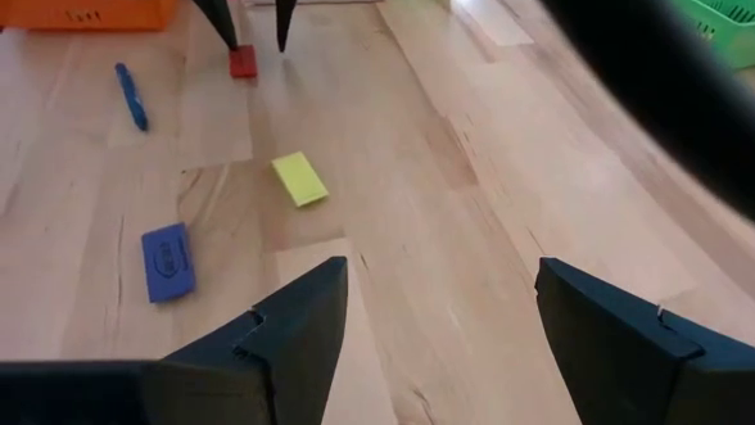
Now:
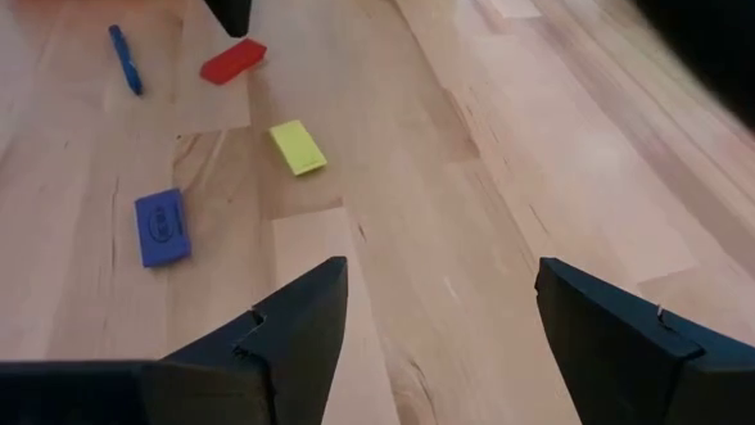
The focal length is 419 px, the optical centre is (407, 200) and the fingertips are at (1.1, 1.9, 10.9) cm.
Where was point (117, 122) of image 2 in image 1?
[122, 159]
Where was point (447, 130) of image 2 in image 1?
[445, 158]
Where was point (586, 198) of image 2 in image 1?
[583, 222]
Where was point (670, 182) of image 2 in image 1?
[666, 205]
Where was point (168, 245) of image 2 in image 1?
[174, 280]
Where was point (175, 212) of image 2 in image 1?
[181, 247]
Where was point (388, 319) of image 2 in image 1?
[391, 348]
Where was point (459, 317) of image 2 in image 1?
[461, 345]
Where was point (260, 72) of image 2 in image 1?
[261, 106]
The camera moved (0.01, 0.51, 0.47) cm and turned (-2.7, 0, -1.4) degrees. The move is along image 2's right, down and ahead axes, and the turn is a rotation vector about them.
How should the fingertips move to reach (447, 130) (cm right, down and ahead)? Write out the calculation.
In image 1: (445, 158)
Lens distortion: small
With the camera's turn undone = (445, 158) rotated by (2.7, 0, 1.4) degrees = (446, 139)
Shift in y = 139 - 130 = 9 px, too small to triangulate
Depth by eye ≈ 28.3 cm
Right of the camera = (x - centre x) × depth / focal length = (447 - 407) × 28.3 / 419 = 2.7 cm
Down from the camera = (y - centre y) × depth / focal length = (130 - 200) × 28.3 / 419 = -4.7 cm
From the fingertips = (right, down, depth) - fingertips = (2.7, -4.7, 28.3) - (1.1, 1.9, 10.9) = (1.6, -6.6, 17.4) cm
Between the fingers? no
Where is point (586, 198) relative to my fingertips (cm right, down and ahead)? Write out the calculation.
In image 1: (583, 222)
Lens distortion: small
With the camera's turn undone = (583, 222) rotated by (2.7, 0, 1.4) degrees = (582, 207)
Shift in y = 207 - 198 = 9 px, too small to triangulate
Depth by eye ≈ 25.5 cm
Right of the camera = (x - centre x) × depth / focal length = (586 - 407) × 25.5 / 419 = 10.9 cm
Down from the camera = (y - centre y) × depth / focal length = (198 - 200) × 25.5 / 419 = -0.1 cm
From the fingertips = (right, down, depth) - fingertips = (10.9, -0.1, 25.5) - (1.1, 1.9, 10.9) = (9.8, -2.0, 14.6) cm
Between the fingers? no
